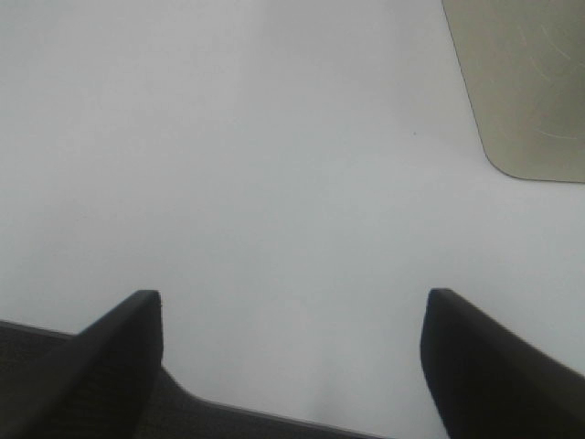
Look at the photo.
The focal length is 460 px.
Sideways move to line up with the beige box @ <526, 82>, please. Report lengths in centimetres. That's 19.8 cm to the right.
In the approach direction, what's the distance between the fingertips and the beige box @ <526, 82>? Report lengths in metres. Estimated 0.285 m.
